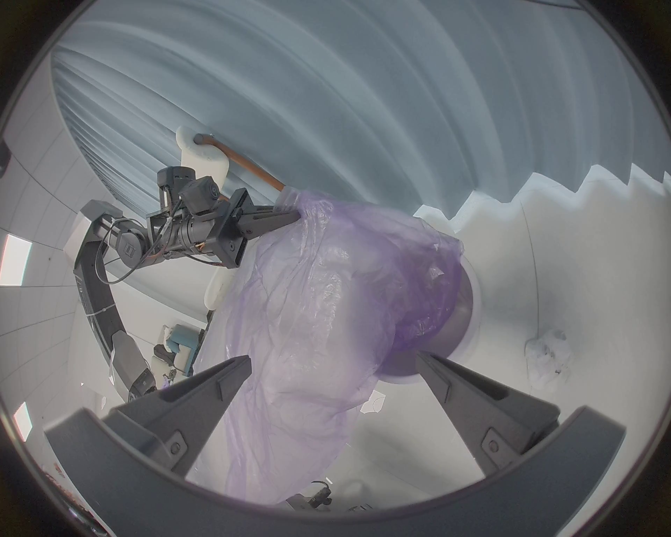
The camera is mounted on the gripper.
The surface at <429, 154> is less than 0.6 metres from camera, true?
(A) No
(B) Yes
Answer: (B) Yes
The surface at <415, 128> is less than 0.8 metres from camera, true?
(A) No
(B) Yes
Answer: (B) Yes
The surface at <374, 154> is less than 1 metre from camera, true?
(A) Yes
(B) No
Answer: (A) Yes
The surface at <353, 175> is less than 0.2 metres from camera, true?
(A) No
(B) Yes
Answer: (A) No
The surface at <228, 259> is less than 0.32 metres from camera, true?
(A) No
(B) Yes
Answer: (B) Yes
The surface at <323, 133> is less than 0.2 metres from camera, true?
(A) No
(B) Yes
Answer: (A) No
